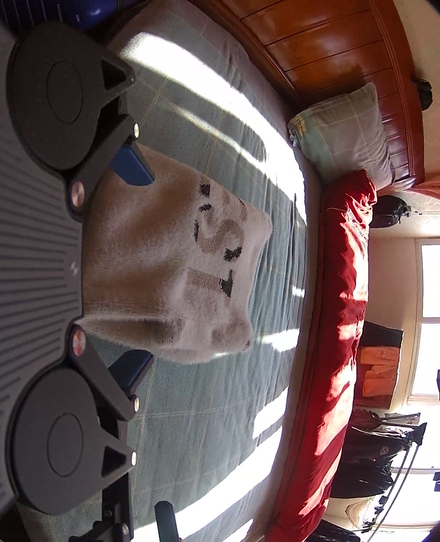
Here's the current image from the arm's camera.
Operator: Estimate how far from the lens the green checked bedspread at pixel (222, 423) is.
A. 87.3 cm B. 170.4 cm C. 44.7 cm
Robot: C
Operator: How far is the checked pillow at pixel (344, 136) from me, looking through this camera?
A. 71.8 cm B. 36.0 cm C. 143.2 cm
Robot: A
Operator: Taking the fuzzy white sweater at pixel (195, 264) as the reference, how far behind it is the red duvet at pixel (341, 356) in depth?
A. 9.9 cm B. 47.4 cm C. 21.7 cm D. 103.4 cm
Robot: B
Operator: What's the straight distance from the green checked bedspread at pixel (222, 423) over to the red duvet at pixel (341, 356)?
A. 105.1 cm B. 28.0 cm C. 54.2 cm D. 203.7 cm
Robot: C
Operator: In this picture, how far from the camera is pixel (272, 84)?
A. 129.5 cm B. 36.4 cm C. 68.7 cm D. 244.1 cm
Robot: C
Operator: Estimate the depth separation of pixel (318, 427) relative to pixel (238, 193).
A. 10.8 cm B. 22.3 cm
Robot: B
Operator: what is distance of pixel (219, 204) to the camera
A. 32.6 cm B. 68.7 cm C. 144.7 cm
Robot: A
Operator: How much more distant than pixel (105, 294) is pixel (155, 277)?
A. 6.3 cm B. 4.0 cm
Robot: B
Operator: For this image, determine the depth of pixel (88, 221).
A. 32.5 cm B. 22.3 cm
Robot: B
